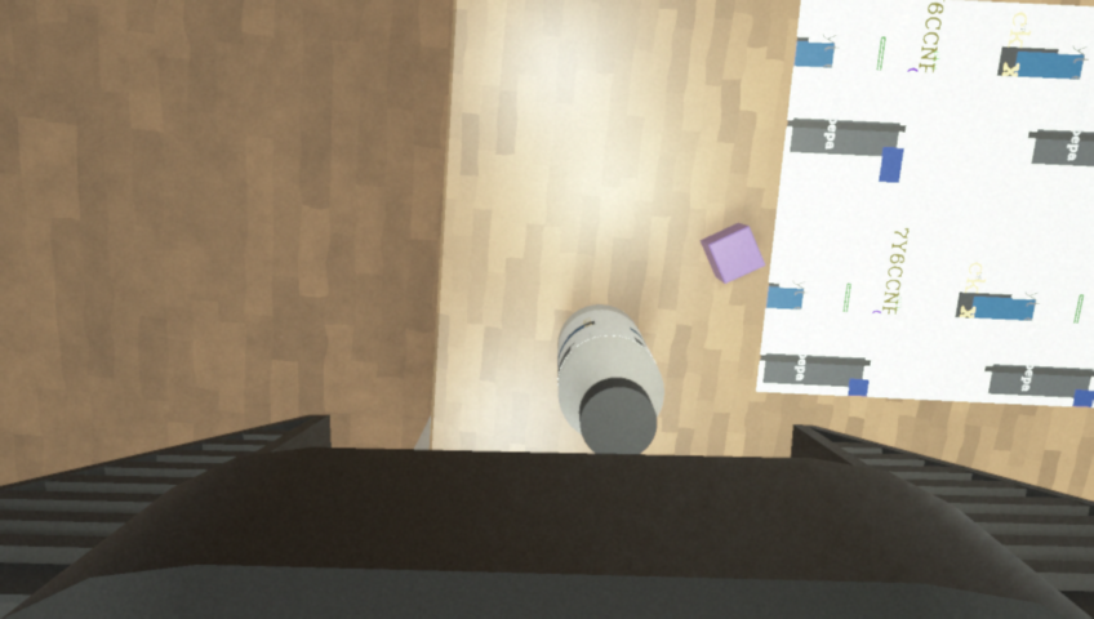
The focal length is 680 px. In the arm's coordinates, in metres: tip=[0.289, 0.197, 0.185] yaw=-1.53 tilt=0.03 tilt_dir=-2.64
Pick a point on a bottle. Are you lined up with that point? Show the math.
Bottle: pixel (608, 381)
Where the gripper would land: (556, 262)
Offset right in the picture ~ 0.020 m
Offset up in the picture ~ -0.032 m
Picture right, in the arm's axes = (cos(yaw), sin(yaw)) = (cos(-1.53), sin(-1.53)) = (0.041, -0.999)
Picture up, in the arm's axes = (-sin(yaw), cos(yaw)) = (0.999, 0.041)
Move = offset right * picture right + offset up * picture up = 0.020 * (0.041, -0.999) + (-0.032) * (0.999, 0.041) = (-0.031, -0.021) m
Goal = tip + move = (0.289, 0.197) + (-0.031, -0.021) = (0.258, 0.176) m
Length of the move = sqrt((-0.031)**2 + (-0.021)**2) = 0.037 m
Lined up (within 0.02 m)? 0.037 >= 0.02, so no
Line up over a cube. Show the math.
Cube: pixel (732, 252)
Where the gripper would land: (556, 262)
Offset right in the picture ~ 0.089 m
Offset up in the picture ~ 0.009 m
Picture right, in the arm's axes = (cos(yaw), sin(yaw)) = (cos(-1.53), sin(-1.53)) = (0.041, -0.999)
Picture up, in the arm's axes = (-sin(yaw), cos(yaw)) = (0.999, 0.041)
Move = offset right * picture right + offset up * picture up = 0.089 * (0.041, -0.999) + 0.009 * (0.999, 0.041) = (0.013, -0.089) m
Goal = tip + move = (0.289, 0.197) + (0.013, -0.089) = (0.302, 0.108) m
Length of the move = sqrt(0.013**2 + (-0.089)**2) = 0.090 m
Already lined up (within 0.02 m)? 0.090 >= 0.02, so no
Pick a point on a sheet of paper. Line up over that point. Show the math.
Sheet of paper: pixel (937, 205)
Where the gripper would land: (556, 262)
Offset right in the picture ~ 0.203 m
Offset up in the picture ~ 0.033 m
Picture right, in the arm's axes = (cos(yaw), sin(yaw)) = (cos(-1.53), sin(-1.53)) = (0.041, -0.999)
Picture up, in the arm's axes = (-sin(yaw), cos(yaw)) = (0.999, 0.041)
Move = offset right * picture right + offset up * picture up = 0.203 * (0.041, -0.999) + 0.033 * (0.999, 0.041) = (0.041, -0.201) m
Goal = tip + move = (0.289, 0.197) + (0.041, -0.201) = (0.330, -0.004) m
Length of the move = sqrt(0.041**2 + (-0.201)**2) = 0.205 m
Already lined up (within 0.02 m)? 0.205 >= 0.02, so no
